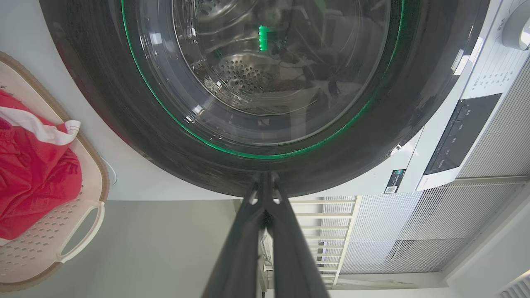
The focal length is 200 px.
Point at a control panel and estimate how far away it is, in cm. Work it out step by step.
Location: (459, 136)
Edge pixels: (436, 172), (481, 97)
Apparent size = sqrt((481 - 436)^2 + (172 - 97)^2) = 87 px
True size ≈ 14.9 cm
Depth = focal length * true size / apparent size = 200 * 14.9 / 87 = 34.3 cm
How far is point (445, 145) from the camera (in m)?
0.339
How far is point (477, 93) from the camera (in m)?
0.288
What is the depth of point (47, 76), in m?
0.278
